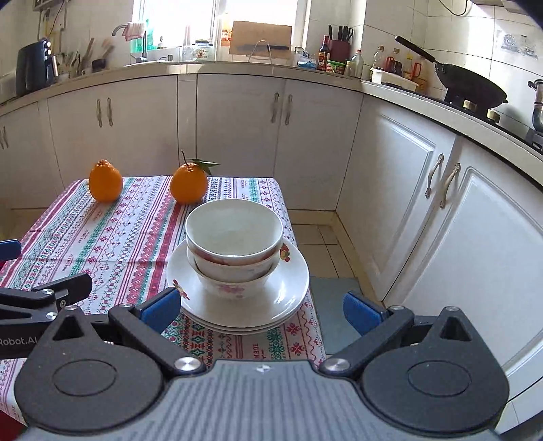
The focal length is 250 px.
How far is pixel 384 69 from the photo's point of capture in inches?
40.54

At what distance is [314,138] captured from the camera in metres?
1.115

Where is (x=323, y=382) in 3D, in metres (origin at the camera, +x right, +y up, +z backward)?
(0.013, -0.032, -0.046)

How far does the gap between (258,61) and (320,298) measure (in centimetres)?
127.2

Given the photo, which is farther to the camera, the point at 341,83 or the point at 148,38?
the point at 148,38

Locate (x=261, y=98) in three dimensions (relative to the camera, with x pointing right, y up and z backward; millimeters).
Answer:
(-5, 579, -985)

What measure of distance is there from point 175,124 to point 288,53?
2.553 ft

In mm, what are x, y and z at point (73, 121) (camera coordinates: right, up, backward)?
(-940, 555, -903)

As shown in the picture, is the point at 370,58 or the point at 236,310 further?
the point at 370,58

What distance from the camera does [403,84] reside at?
3.067 feet

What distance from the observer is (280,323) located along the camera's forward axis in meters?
0.269

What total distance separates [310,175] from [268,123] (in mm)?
344

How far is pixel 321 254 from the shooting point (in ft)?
4.064

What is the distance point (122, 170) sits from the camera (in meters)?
1.113

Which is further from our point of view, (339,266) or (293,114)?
(339,266)

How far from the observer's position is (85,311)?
0.271m

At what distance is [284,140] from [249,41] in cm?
67.9

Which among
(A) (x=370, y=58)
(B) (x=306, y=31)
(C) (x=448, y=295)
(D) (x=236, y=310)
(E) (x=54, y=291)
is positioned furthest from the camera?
(B) (x=306, y=31)

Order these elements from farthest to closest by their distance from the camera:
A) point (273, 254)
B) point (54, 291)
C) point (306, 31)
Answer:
point (306, 31) → point (273, 254) → point (54, 291)

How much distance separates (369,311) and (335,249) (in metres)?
1.221

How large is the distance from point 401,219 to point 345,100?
1.992 ft

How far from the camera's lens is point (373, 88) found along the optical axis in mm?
818

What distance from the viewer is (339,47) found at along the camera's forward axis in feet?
3.705
